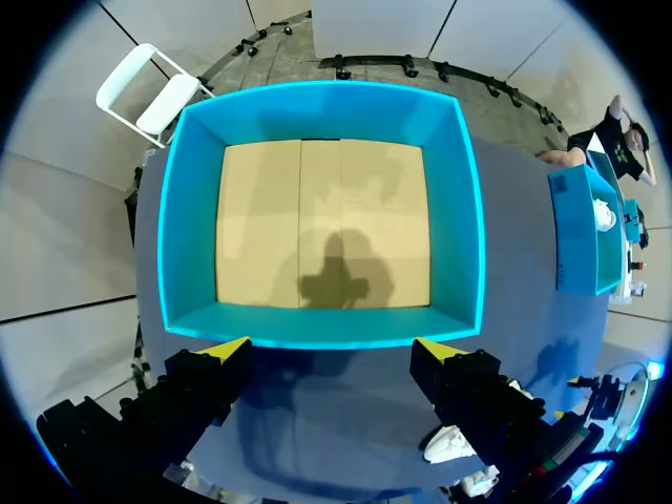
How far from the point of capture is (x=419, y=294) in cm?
33.8

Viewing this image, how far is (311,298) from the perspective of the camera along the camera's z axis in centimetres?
33.8

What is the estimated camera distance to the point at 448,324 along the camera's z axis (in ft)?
0.760

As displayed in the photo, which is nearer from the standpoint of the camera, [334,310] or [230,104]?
[230,104]

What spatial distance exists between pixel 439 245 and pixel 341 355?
23.5 centimetres

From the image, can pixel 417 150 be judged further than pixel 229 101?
Yes

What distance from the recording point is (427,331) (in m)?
0.219

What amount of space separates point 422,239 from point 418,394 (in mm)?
291

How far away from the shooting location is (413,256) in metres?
0.339

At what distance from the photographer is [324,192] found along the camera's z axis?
1.110 feet

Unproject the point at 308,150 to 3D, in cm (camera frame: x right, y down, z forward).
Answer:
(-4.3, -17.7, 33.8)

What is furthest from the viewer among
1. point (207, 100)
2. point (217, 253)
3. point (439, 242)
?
point (217, 253)

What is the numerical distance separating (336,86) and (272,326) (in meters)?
0.296

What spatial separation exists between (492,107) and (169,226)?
1972 millimetres

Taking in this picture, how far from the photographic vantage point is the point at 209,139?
279 millimetres

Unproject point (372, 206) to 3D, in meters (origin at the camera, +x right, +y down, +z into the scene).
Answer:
(0.060, -0.080, 0.338)

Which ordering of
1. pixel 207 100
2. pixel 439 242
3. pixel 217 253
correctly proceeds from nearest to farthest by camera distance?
pixel 207 100 → pixel 439 242 → pixel 217 253

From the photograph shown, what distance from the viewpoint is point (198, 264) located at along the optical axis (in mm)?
287

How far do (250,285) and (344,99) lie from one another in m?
0.306

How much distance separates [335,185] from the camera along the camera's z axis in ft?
1.110

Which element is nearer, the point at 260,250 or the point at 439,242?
the point at 439,242

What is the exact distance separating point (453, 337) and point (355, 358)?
0.611ft

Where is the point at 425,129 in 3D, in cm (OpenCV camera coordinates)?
(14.2, -19.8, 28.3)
